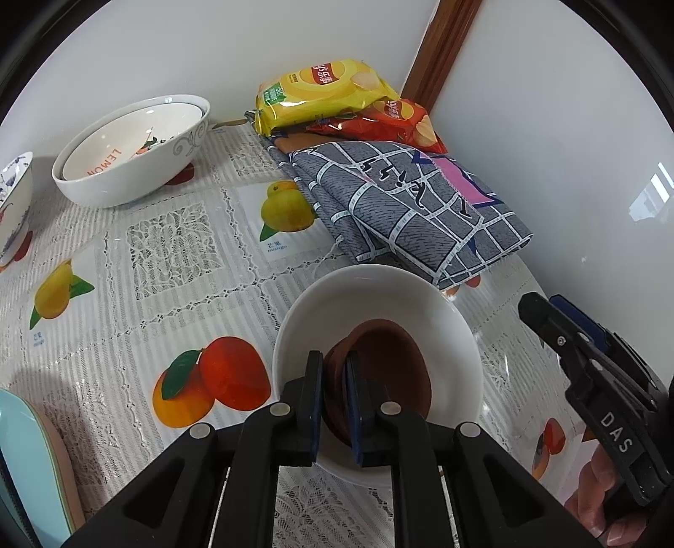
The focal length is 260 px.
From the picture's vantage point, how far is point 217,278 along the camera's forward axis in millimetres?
184

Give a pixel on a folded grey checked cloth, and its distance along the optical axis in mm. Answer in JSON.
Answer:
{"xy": [405, 211], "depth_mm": 180}

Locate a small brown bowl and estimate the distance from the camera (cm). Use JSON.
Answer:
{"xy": [388, 363], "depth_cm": 13.4}

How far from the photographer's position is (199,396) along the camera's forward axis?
0.141 metres

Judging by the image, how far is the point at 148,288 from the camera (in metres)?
0.164

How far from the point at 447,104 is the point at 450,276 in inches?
17.56

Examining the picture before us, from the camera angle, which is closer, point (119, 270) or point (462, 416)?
point (462, 416)

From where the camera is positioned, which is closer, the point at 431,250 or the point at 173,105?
the point at 431,250

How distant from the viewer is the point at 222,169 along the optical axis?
248 millimetres

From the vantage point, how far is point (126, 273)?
0.535 feet

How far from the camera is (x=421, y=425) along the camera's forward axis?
0.064 m

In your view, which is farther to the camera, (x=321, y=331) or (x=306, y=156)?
(x=306, y=156)

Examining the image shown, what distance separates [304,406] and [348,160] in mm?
235

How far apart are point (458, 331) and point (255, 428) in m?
0.131

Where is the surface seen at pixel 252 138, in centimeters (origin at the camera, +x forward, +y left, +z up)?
(29.4, 10.9, 21.0)

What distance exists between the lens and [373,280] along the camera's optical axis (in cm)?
15.0

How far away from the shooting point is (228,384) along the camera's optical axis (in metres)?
0.150

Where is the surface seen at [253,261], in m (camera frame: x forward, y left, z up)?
(0.200, 0.063, 0.026)

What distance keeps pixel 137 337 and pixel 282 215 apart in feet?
0.534

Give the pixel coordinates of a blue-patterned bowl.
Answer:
(13, 202)

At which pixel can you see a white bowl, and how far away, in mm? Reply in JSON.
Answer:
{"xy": [371, 291], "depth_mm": 152}
